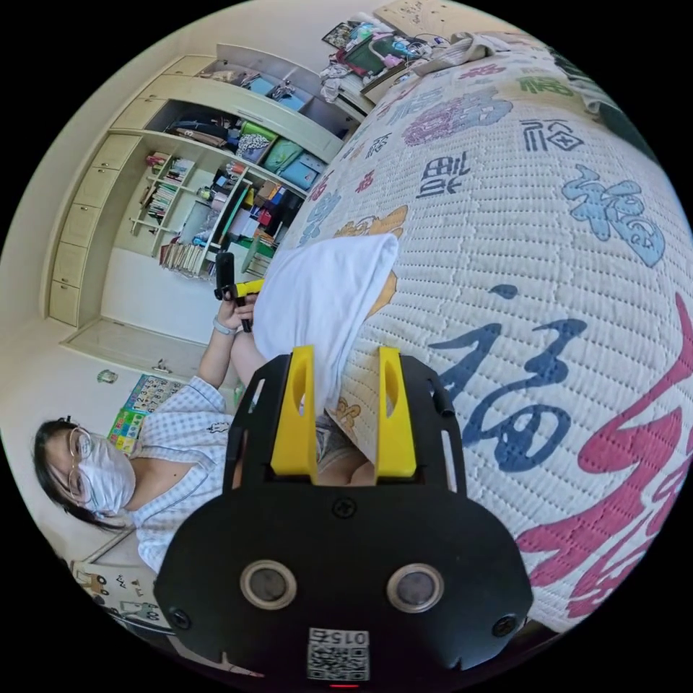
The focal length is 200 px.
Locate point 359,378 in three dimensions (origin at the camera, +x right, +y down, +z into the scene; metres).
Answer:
(0.011, 0.023, 0.174)

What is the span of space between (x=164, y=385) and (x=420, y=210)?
6.255 feet

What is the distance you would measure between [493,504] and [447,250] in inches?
6.65

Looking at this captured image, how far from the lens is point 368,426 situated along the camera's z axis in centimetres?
15.4

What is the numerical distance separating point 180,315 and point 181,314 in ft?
0.08

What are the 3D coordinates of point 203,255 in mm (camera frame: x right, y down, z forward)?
(-1261, -854, 1411)

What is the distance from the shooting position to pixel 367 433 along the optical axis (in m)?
0.15

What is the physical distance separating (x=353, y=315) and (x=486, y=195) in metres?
0.15

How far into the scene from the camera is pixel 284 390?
8.6 cm

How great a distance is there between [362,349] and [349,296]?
1.94 inches

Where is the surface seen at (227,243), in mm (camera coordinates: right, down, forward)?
(-1155, -1057, 1621)

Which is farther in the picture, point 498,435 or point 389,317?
point 389,317

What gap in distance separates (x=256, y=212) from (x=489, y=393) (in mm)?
2411

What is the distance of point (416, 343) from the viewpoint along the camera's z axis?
0.448 feet

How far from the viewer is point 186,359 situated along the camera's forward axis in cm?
172.1

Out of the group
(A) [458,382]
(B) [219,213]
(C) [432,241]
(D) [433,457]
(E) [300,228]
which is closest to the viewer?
(D) [433,457]

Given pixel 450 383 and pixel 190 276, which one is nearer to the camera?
pixel 450 383

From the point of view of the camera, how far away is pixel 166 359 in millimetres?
1504

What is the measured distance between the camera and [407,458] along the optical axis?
0.202 ft

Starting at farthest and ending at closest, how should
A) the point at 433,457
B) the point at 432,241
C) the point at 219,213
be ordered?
the point at 219,213 → the point at 432,241 → the point at 433,457

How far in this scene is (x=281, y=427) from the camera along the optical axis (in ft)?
0.23

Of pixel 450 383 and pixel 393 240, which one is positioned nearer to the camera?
pixel 450 383

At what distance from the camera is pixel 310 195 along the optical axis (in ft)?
1.55
